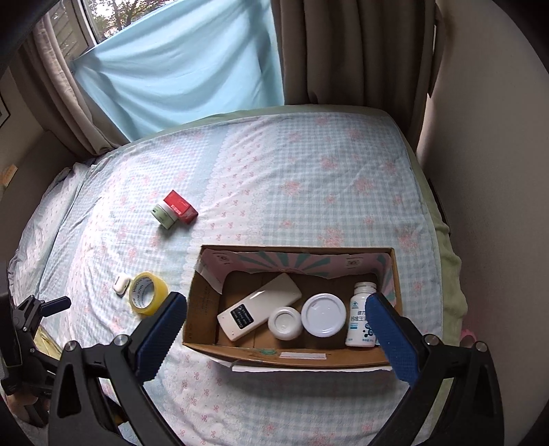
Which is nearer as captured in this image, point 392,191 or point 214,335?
point 214,335

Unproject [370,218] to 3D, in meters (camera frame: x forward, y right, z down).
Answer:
(0.410, 0.200, -0.033)

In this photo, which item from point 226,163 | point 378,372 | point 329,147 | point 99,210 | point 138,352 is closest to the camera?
point 138,352

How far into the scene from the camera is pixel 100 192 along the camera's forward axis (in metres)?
0.683

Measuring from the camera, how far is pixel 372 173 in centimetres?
46.8

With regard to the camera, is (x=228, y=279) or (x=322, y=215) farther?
(x=322, y=215)

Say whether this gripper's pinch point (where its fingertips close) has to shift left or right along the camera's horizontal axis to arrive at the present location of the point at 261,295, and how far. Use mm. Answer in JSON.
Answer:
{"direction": "left", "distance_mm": 26}

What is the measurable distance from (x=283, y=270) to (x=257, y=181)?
248 mm

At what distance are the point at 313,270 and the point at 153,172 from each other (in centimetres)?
64.1

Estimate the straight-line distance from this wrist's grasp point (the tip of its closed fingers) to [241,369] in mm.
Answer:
193

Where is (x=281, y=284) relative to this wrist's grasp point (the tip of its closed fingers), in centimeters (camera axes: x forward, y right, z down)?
(24.3, 1.1, 5.3)

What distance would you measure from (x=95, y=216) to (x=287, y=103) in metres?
0.904

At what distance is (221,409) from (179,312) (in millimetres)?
335

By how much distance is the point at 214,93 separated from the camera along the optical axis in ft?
2.767

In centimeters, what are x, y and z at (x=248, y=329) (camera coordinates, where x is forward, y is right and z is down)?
(33.6, -4.6, 16.4)

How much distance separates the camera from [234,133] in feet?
2.093

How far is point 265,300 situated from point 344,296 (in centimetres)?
14.0

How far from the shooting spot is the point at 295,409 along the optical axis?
0.262 m

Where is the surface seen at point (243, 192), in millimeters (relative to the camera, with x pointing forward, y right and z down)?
(507, -78, -102)

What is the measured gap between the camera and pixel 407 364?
0.061m

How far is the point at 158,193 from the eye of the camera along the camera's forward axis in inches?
22.77

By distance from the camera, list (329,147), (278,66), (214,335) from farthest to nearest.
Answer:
(278,66)
(329,147)
(214,335)

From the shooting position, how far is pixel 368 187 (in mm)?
450

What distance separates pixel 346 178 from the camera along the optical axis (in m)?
0.472

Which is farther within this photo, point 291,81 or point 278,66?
point 278,66

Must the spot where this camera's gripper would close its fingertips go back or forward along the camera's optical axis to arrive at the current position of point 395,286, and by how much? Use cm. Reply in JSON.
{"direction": "forward", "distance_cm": 12.3}

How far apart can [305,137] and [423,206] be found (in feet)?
1.232
